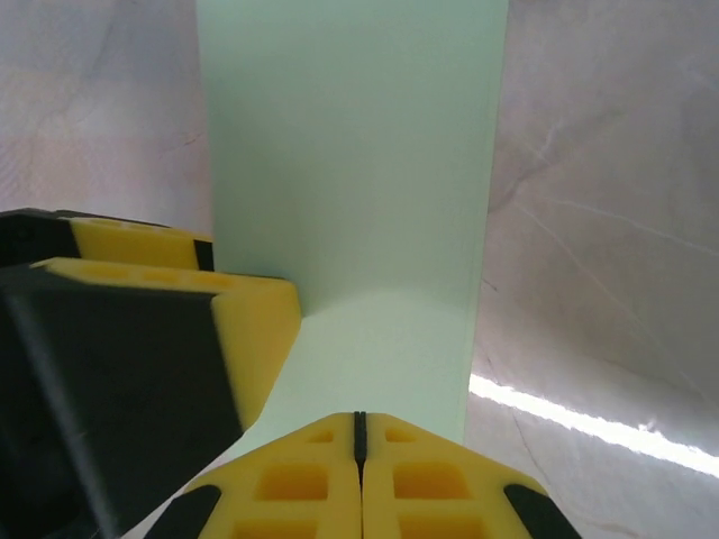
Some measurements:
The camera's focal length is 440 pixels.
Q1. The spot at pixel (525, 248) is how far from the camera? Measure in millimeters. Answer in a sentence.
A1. Measured from the camera, the spot at pixel (525, 248) is 103 millimeters away.

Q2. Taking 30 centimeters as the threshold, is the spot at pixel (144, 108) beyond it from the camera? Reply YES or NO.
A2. NO.

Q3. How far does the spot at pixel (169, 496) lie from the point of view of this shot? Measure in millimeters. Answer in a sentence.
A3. The spot at pixel (169, 496) appears at a camera distance of 98 millimeters.

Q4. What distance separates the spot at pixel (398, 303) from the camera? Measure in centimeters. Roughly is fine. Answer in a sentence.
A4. The camera is separated from the spot at pixel (398, 303) by 13 centimeters.

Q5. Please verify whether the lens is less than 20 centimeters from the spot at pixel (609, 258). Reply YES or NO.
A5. YES.

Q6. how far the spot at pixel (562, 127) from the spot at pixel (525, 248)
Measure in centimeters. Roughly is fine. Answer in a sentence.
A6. Measured point to point, the spot at pixel (562, 127) and the spot at pixel (525, 248) are 3 centimeters apart.

